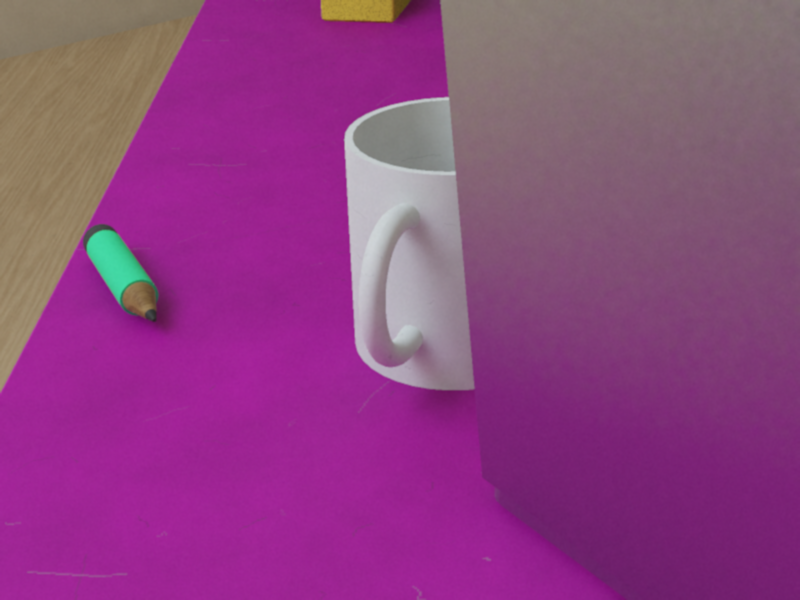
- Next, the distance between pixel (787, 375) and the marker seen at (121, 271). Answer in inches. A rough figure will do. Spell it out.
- fourteen inches
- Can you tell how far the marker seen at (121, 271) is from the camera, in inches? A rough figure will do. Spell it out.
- twenty-three inches
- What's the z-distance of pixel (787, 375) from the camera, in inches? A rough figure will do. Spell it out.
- twelve inches
